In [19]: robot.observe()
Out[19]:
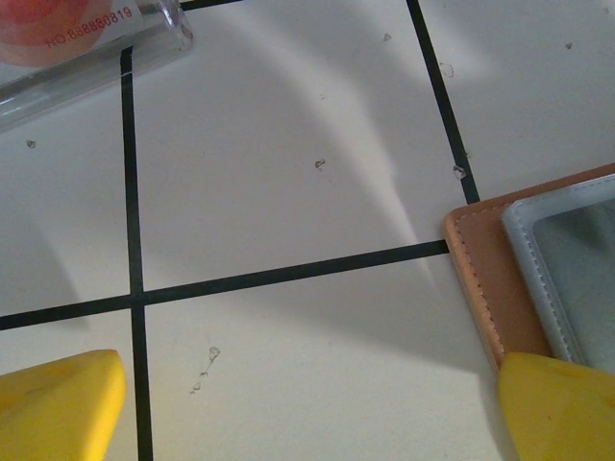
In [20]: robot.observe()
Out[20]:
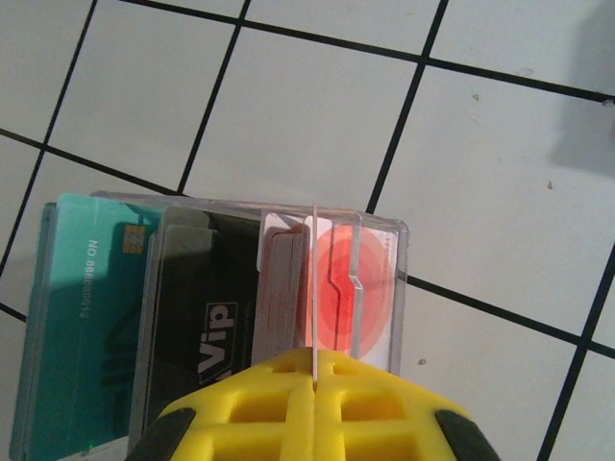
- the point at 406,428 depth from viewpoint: 59 millimeters
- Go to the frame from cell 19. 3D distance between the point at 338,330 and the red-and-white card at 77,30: 118 millimeters
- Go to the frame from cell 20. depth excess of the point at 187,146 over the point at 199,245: 67 millimeters
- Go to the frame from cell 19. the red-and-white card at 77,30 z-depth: 113 millimeters
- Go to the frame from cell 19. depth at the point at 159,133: 120 millimeters
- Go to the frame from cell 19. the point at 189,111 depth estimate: 122 millimeters
